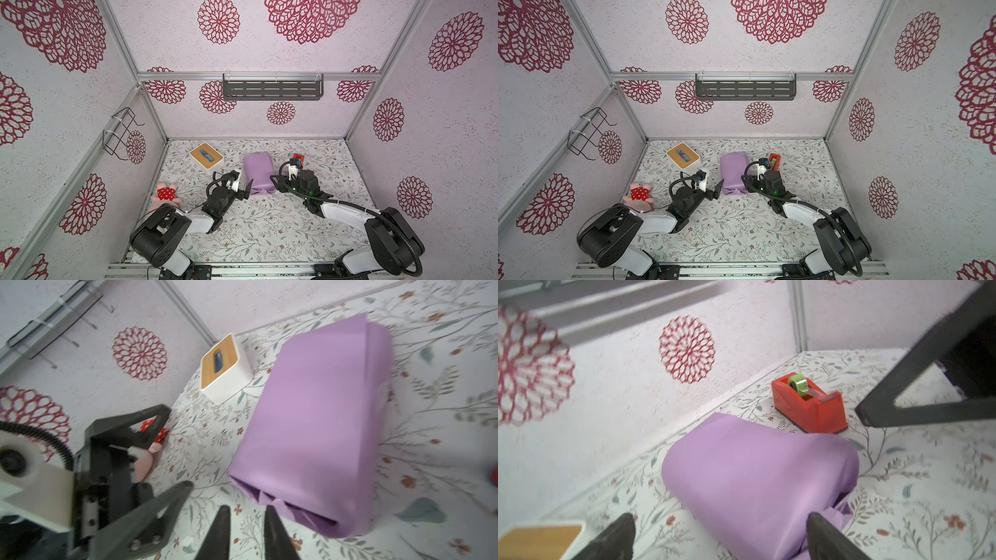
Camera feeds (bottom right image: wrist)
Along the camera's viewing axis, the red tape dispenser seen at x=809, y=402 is 32.1 cm out.
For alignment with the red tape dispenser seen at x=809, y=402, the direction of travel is right.
